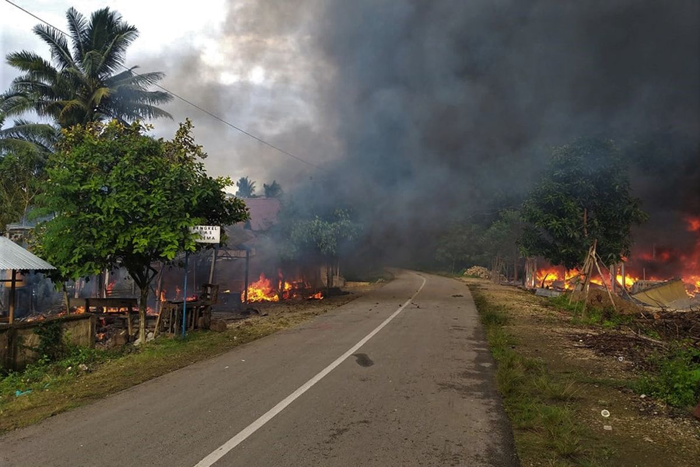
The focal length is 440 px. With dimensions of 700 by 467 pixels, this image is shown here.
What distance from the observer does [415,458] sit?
3.62 m

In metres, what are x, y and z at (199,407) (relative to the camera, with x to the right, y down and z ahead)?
(-1.69, 1.96, 4.92)

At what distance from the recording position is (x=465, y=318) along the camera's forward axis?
1264cm

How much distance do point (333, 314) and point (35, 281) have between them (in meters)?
12.0

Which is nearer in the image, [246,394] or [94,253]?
[246,394]

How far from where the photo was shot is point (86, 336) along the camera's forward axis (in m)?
8.99

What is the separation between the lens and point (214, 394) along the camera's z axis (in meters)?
5.40

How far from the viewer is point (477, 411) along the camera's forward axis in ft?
15.8

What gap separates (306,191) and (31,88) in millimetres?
11966

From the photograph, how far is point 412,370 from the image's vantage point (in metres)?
6.59

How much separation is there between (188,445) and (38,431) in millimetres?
1722

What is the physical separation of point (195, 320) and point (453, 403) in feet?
24.4

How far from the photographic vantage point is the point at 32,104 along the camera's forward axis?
17.6m

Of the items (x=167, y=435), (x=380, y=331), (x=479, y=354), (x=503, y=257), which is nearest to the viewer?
(x=167, y=435)

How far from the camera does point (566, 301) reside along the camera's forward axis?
16.9 m

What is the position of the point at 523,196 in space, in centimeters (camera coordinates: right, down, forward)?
(733, -156, 1848)

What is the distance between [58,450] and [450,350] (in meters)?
6.17

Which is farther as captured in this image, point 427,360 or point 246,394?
point 427,360

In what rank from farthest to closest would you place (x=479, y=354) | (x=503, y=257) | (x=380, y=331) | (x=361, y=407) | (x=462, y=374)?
(x=503, y=257), (x=380, y=331), (x=479, y=354), (x=462, y=374), (x=361, y=407)

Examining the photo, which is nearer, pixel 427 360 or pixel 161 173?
pixel 427 360

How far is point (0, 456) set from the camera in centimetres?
376

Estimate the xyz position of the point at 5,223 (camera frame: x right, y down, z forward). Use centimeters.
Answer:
(-1464, -43, 1861)

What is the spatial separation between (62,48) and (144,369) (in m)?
16.9
